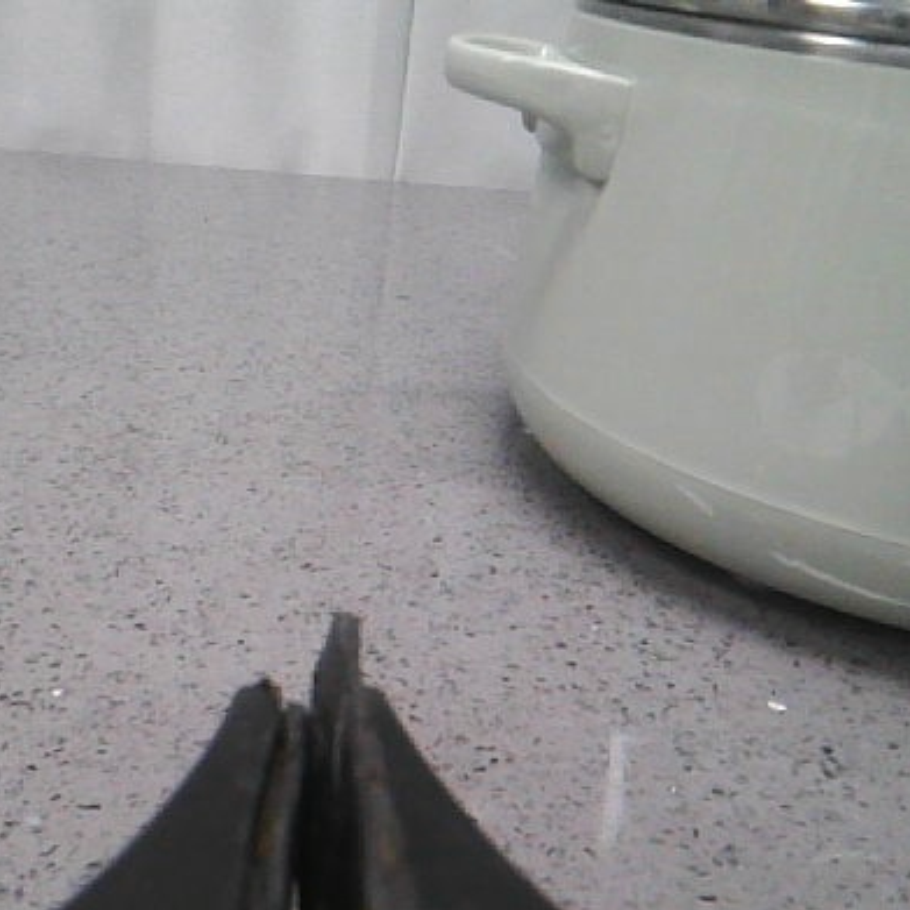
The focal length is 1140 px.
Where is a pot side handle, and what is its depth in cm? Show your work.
Pixel: (524, 75)
Endpoints: (447, 58), (619, 134)
Apparent size = √((619 − 447)² + (134 − 58)²) = 188 px
Physical size ≈ 5.0 cm
Distance = focal length × physical size ÷ apparent size = 1140 × 5.0 ÷ 188 = 30.3 cm
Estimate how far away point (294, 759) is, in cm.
11.5
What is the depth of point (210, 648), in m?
0.26
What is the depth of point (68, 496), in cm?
32.2
